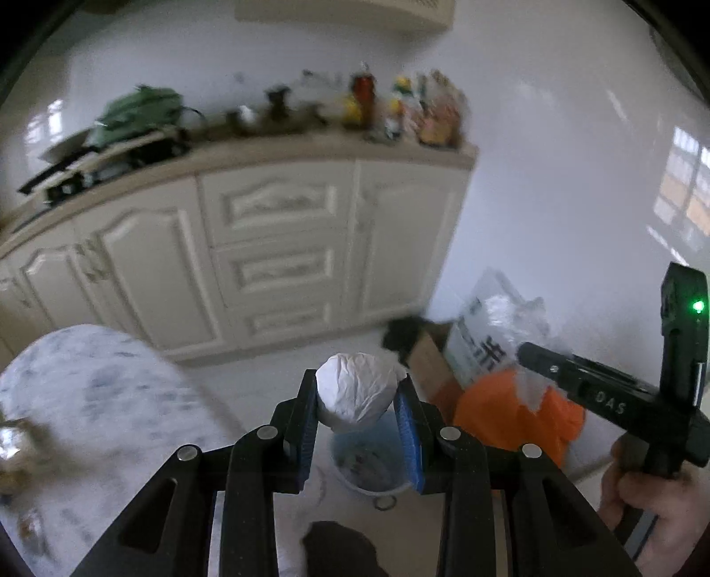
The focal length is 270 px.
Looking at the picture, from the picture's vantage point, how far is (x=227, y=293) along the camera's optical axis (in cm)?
85.3

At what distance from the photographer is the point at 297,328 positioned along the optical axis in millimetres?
1085

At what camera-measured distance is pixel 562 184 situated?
20.66 inches

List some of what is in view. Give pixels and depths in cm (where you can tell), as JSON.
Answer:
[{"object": "light blue bin", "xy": [370, 464], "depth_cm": 79.4}, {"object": "crumpled white paper ball", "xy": [355, 392], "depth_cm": 10.3}, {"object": "round marble table", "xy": [89, 399]}]

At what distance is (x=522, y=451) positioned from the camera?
66 millimetres

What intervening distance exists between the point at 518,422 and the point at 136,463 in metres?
0.766

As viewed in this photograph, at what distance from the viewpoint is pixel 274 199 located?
0.696 metres

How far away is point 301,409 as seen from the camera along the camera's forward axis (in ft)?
0.302

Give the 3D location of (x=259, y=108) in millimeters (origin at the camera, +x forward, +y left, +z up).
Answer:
(648, 294, 624)

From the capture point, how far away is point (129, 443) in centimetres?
17.3

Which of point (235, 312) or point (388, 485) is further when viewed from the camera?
point (235, 312)

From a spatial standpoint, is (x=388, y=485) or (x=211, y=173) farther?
(x=388, y=485)

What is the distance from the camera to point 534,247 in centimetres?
67.4

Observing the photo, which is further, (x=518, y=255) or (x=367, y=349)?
(x=367, y=349)

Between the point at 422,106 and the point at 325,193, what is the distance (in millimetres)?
435

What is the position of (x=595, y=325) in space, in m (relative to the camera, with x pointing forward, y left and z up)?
(0.519, -0.595, -0.026)

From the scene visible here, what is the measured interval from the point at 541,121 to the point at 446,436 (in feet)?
2.759

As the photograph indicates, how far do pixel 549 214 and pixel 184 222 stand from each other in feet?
3.209
